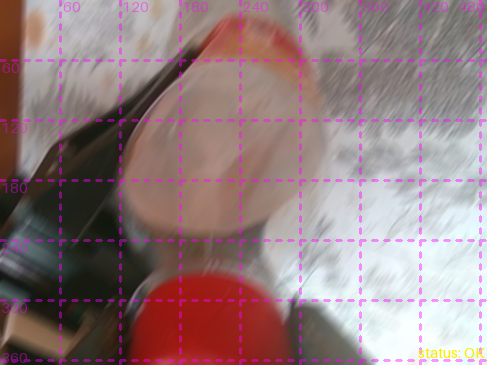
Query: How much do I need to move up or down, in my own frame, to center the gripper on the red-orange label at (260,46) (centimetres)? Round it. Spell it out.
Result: up by four centimetres
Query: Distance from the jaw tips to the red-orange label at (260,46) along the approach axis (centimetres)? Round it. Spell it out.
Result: eight centimetres
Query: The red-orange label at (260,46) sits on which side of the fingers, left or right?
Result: right
